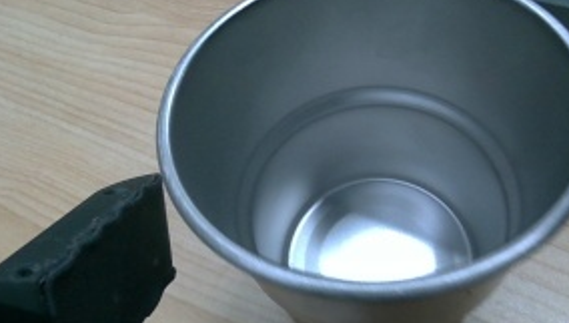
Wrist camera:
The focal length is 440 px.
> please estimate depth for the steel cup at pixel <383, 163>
about 14.8 centimeters
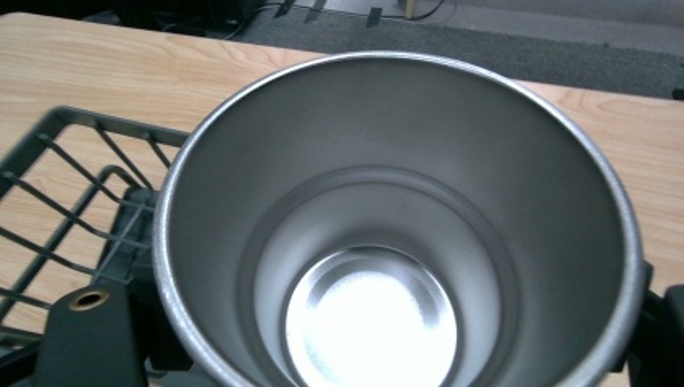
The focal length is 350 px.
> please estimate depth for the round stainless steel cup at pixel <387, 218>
about 10.3 centimeters
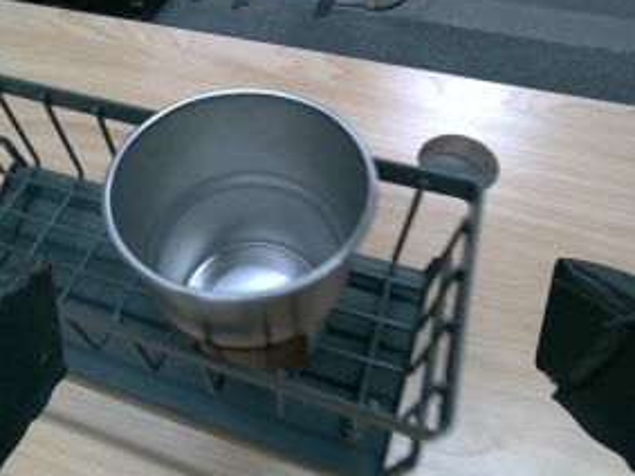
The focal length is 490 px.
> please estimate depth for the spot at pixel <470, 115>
about 34.7 centimeters
